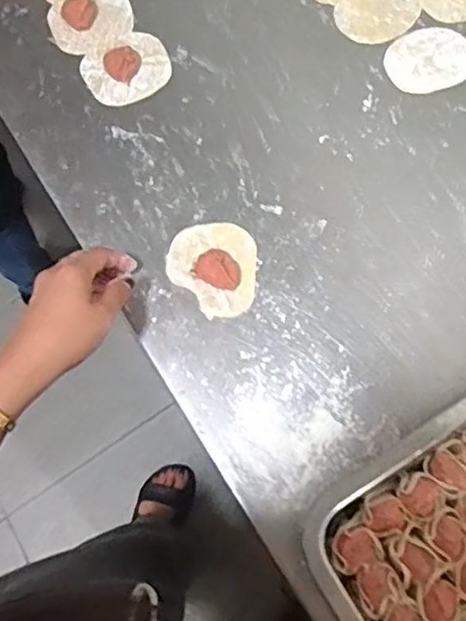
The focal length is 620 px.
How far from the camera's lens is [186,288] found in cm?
52.9

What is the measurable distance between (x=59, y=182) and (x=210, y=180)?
0.143 meters

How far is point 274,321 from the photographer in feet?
1.735

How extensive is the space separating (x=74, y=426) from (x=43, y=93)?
86.2 centimetres

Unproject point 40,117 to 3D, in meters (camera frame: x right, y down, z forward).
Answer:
(-0.187, -0.188, 0.589)

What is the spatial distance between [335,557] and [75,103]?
0.459m

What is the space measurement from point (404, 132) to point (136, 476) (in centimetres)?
91.4

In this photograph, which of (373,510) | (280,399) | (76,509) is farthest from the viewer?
(76,509)

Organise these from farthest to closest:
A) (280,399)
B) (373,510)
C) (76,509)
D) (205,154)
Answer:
1. (76,509)
2. (205,154)
3. (280,399)
4. (373,510)

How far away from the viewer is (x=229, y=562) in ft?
4.010

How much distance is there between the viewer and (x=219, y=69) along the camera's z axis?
598 millimetres

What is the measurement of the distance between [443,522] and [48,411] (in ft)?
3.229

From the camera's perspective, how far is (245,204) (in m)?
0.558

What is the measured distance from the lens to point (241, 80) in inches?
23.34

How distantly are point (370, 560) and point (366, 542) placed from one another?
11mm

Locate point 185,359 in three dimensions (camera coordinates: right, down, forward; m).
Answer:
(-0.039, 0.039, 0.525)

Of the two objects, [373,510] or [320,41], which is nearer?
[373,510]

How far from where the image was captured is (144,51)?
602 mm

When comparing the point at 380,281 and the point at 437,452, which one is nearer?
the point at 437,452

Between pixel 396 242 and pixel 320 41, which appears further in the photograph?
pixel 320 41

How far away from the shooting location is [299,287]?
53.5 centimetres

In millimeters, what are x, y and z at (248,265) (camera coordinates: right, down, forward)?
(14, -39, 540)

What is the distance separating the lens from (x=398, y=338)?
0.520 m
